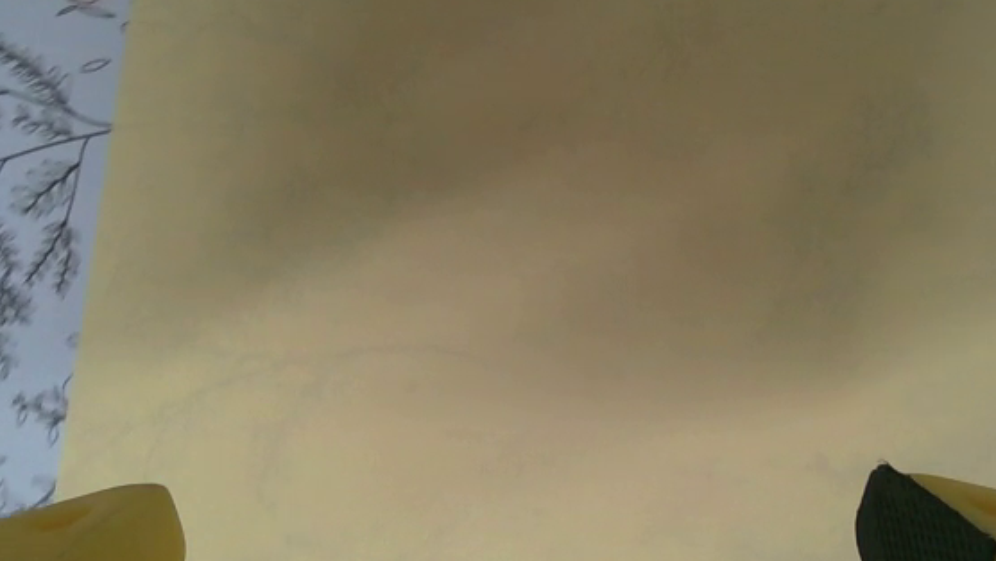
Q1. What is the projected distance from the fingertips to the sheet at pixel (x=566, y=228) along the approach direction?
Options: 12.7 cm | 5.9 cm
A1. 5.9 cm

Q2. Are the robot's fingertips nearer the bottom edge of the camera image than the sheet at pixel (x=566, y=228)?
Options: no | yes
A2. yes

